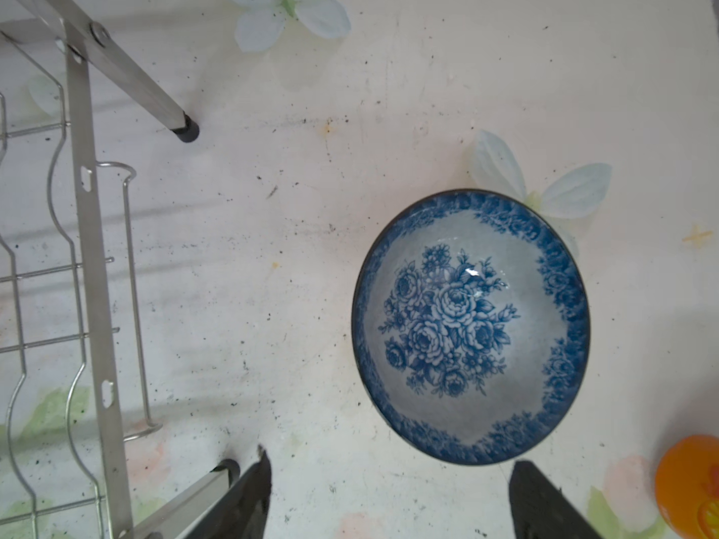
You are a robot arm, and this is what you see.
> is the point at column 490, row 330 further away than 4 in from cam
Yes
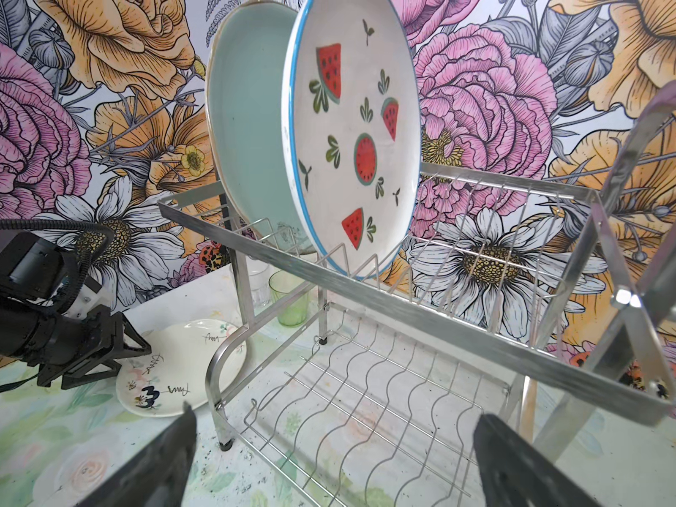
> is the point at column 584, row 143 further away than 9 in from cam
Yes
